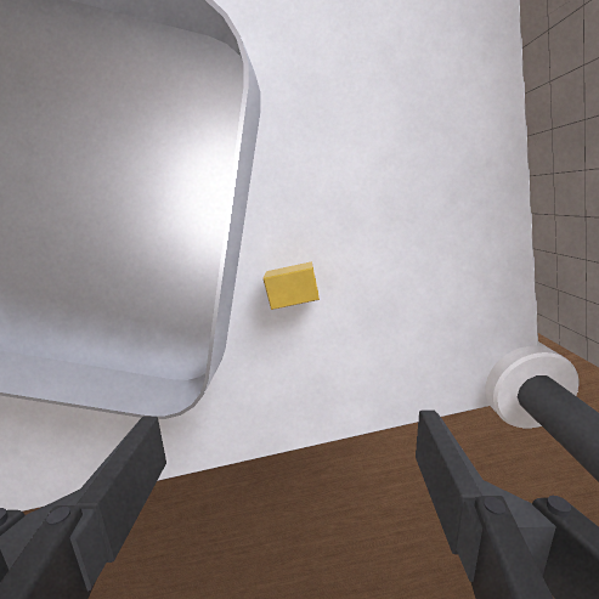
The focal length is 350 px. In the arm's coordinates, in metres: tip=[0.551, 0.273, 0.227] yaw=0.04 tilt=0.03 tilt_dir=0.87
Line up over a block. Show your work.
Block: at (290, 286)
Going straight down, the gripper lands at: (299, 294)
Gap right in the picture ≈ -0.007 m
Gap up in the picture ≈ 0.007 m
Picture right, in the arm's axes = (cos(yaw), sin(yaw)) = (cos(0.04), sin(0.04)) = (0.999, 0.040)
Picture up, in the arm's axes = (-sin(yaw), cos(yaw)) = (-0.040, 0.999)
Move = gap right · picture right + gap up · picture up = -0.007 · (0.999, 0.040) + 0.007 · (-0.040, 0.999) = (-0.007, 0.007) m
Target = tip + move = (0.551, 0.273) + (-0.007, 0.007) = (0.544, 0.280) m
Length of the move = √((-0.007)² + 0.007²) = 0.010 m
Lined up to begin with (within 0.02 m)? 0.010 < 0.02, so yes
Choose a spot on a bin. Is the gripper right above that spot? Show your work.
Bin: at (107, 187)
Going straight down, the gripper lands at: (299, 294)
Gap right in the picture ≈ -0.165 m
Gap up in the picture ≈ 0.095 m
Picture right, in the arm's axes = (cos(yaw), sin(yaw)) = (cos(0.04), sin(0.04)) = (0.999, 0.040)
Picture up, in the arm's axes = (-sin(yaw), cos(yaw)) = (-0.040, 0.999)
Move = gap right · picture right + gap up · picture up = -0.165 · (0.999, 0.040) + 0.095 · (-0.040, 0.999) = (-0.169, 0.088) m
Target = tip + move = (0.551, 0.273) + (-0.169, 0.088) = (0.382, 0.361) m
Length of the move = √((-0.169)² + 0.088²) = 0.191 m
Lined up (within 0.02 m)? 0.191 ≥ 0.02, so no
